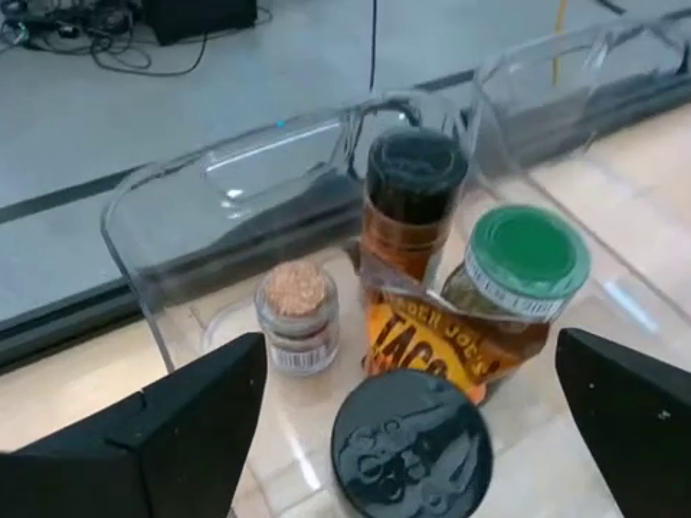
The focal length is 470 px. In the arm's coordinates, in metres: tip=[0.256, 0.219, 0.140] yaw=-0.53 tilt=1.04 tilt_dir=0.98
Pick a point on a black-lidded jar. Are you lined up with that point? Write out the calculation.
Black-lidded jar: at (413, 430)
Spot straight below the gripper: (391, 396)
Offset right in the picture ≈ 0.006 m
Offset up in the picture ≈ -0.009 m
Picture right, in the arm's axes = (cos(yaw), sin(yaw)) = (cos(-0.53), sin(-0.53)) = (0.863, -0.506)
Picture up, in the arm's axes = (-sin(yaw), cos(yaw)) = (0.506, 0.863)
Move = offset right × picture right + offset up × picture up = 0.006 × (0.863, -0.506) + (-0.009) × (0.506, 0.863) = (0.001, -0.011) m
Goal = tip + move = (0.256, 0.219) + (0.001, -0.011) = (0.257, 0.208) m
Distance to move = √(0.001² + (-0.011)²) = 0.011 m
Lined up (within 0.02 m)? 0.011 < 0.02, so yes
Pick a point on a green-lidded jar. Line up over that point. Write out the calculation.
Green-lidded jar: at (521, 262)
Spot straight below the gripper: (391, 396)
Offset right in the picture ≈ 0.049 m
Offset up in the picture ≈ 0.052 m
Picture right, in the arm's axes = (cos(yaw), sin(yaw)) = (cos(-0.53), sin(-0.53)) = (0.863, -0.506)
Picture up, in the arm's axes = (-sin(yaw), cos(yaw)) = (0.506, 0.863)
Move = offset right × picture right + offset up × picture up = 0.049 × (0.863, -0.506) + 0.052 × (0.506, 0.863) = (0.069, 0.020) m
Goal = tip + move = (0.256, 0.219) + (0.069, 0.020) = (0.325, 0.239) m
Distance to move = √(0.069² + 0.020²) = 0.072 m
Lined up already (within 0.02 m)? 0.072 ≥ 0.02, so no
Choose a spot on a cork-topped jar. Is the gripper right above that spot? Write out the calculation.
Cork-topped jar: at (297, 311)
Spot straight below the gripper: (391, 396)
Offset right in the picture ≈ -0.034 m
Offset up in the picture ≈ 0.064 m
Picture right, in the arm's axes = (cos(yaw), sin(yaw)) = (cos(-0.53), sin(-0.53)) = (0.863, -0.506)
Picture up, in the arm's axes = (-sin(yaw), cos(yaw)) = (0.506, 0.863)
Move = offset right × picture right + offset up × picture up = -0.034 × (0.863, -0.506) + 0.064 × (0.506, 0.863) = (0.003, 0.072) m
Goal = tip + move = (0.256, 0.219) + (0.003, 0.072) = (0.259, 0.291) m
Distance to move = √(0.003² + 0.072²) = 0.072 m
Lined up (within 0.02 m)? 0.072 ≥ 0.02, so no
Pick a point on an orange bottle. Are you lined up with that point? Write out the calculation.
Orange bottle: at (413, 202)
Spot straight below the gripper: (391, 396)
Offset right in the picture ≈ 0.015 m
Offset up in the picture ≈ 0.092 m
Picture right, in the arm's axes = (cos(yaw), sin(yaw)) = (cos(-0.53), sin(-0.53)) = (0.863, -0.506)
Picture up, in the arm's axes = (-sin(yaw), cos(yaw)) = (0.506, 0.863)
Move = offset right × picture right + offset up × picture up = 0.015 × (0.863, -0.506) + 0.092 × (0.506, 0.863) = (0.059, 0.072) m
Goal = tip + move = (0.256, 0.219) + (0.059, 0.072) = (0.315, 0.291) m
Distance to move = √(0.059² + 0.072²) = 0.093 m
Lined up (within 0.02 m)? 0.093 ≥ 0.02, so no
